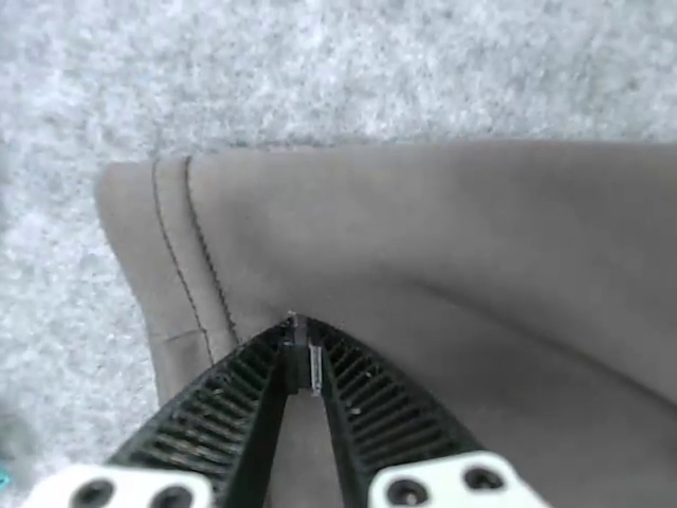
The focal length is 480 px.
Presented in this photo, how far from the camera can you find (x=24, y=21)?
10.6 cm

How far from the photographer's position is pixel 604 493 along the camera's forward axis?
12.2cm

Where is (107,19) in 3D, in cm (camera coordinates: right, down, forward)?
(-4.8, -5.1, 10.6)

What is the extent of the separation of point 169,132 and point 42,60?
0.104 feet

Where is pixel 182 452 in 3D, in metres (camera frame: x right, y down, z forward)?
(-0.025, 0.034, 0.083)

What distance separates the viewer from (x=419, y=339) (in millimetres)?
115

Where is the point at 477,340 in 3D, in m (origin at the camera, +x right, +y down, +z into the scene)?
(0.035, 0.021, 0.114)

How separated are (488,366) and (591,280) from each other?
3.0cm

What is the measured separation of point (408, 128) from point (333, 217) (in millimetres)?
27

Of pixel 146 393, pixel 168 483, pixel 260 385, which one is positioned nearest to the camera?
pixel 168 483

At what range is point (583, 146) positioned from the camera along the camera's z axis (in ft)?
0.340

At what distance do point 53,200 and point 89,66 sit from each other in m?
0.032

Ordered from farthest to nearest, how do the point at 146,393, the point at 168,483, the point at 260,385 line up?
1. the point at 146,393
2. the point at 260,385
3. the point at 168,483

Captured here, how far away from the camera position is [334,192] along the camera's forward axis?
0.107 m

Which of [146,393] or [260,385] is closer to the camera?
[260,385]

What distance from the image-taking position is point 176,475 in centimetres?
7.3

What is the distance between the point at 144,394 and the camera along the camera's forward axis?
0.125m

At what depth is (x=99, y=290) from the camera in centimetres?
11.9

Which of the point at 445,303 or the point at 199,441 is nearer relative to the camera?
the point at 199,441

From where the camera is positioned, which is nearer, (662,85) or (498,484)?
(498,484)

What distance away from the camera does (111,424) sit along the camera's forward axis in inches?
5.00

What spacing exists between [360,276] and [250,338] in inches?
1.22

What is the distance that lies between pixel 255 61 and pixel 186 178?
3.0 centimetres
